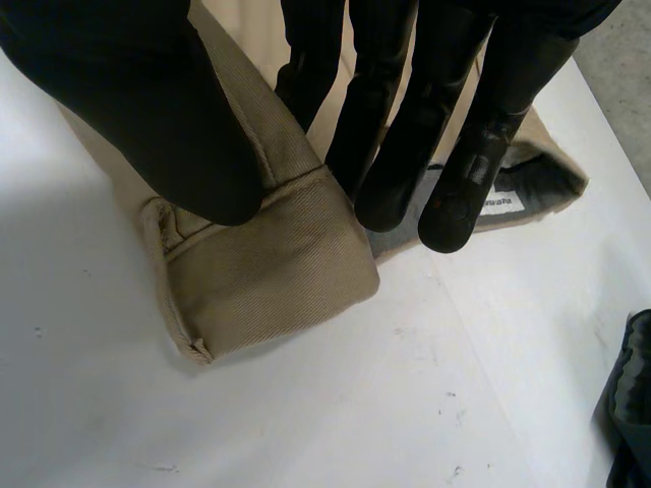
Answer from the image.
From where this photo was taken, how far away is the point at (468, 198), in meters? I'd say 0.111 meters.
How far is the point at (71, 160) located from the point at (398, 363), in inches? The distance is about 6.3 inches.
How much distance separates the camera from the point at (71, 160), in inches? Its depth is about 5.4 inches.
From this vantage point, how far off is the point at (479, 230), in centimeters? 27.6 centimeters.
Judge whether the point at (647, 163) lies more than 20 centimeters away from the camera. Yes.
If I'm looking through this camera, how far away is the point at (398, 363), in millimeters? Depth: 191 millimeters.
